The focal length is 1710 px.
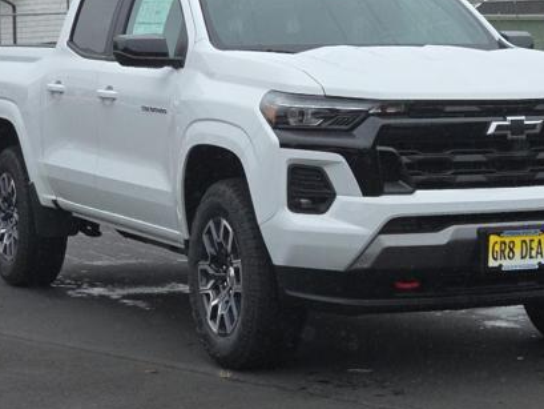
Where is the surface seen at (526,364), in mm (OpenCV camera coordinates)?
(1188, 746, 8002)

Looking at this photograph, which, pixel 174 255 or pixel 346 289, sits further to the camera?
pixel 174 255

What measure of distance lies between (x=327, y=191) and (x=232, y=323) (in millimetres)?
953

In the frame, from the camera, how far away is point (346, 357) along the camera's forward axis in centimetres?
821

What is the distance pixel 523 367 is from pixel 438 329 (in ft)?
3.51

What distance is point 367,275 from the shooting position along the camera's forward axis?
23.7 feet

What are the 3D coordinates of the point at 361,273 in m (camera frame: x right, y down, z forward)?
(0.38, 0.29, 7.23)

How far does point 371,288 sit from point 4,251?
4.11 m

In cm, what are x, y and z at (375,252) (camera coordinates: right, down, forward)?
(43, 20, 716)

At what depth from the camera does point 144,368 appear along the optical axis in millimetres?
8044

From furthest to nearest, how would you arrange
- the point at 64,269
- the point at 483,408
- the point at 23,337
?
the point at 64,269
the point at 23,337
the point at 483,408

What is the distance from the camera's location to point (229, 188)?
778cm

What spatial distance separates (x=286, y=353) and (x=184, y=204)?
99 centimetres

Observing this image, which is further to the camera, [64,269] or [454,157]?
[64,269]

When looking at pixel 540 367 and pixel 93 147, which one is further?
pixel 93 147

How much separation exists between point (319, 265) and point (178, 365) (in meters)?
1.17

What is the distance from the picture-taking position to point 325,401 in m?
7.21

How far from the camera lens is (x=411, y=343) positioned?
859cm

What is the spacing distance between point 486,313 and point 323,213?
2.48m

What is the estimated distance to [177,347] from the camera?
8603 millimetres

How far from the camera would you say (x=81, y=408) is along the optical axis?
7163mm

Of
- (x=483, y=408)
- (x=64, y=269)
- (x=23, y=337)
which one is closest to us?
(x=483, y=408)

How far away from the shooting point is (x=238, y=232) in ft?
25.0
